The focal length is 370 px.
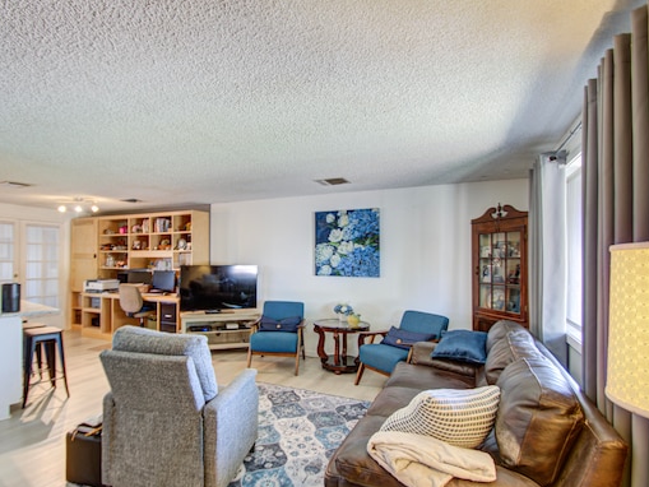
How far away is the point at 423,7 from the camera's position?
1380mm

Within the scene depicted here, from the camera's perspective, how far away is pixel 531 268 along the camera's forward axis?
3460 mm

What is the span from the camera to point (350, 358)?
16.3ft

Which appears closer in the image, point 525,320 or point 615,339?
point 615,339

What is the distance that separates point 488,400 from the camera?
1.63 metres

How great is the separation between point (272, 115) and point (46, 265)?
6.36 m

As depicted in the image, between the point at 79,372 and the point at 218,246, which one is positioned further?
the point at 218,246

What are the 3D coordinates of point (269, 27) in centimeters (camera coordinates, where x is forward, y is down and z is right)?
(145, -84, -22)

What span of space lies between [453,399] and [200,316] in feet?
14.4

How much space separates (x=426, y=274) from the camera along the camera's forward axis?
4.78 metres

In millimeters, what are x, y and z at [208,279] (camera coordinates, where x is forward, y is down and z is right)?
(5495, 550, -1766)

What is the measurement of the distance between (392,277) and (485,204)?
1.40 m

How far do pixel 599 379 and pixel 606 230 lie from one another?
60 cm

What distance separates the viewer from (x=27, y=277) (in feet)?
20.0

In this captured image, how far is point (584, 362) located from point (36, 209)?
780cm

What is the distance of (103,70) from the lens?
172cm

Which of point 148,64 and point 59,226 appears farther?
point 59,226

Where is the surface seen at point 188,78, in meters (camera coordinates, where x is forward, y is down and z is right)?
(1.83, -0.82, -0.69)

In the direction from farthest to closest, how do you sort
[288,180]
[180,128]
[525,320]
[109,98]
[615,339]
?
1. [288,180]
2. [525,320]
3. [180,128]
4. [109,98]
5. [615,339]

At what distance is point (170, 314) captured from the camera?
5770mm

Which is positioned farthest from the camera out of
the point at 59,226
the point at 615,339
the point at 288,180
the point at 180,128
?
the point at 59,226

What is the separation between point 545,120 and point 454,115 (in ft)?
2.06

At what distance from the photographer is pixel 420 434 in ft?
5.08
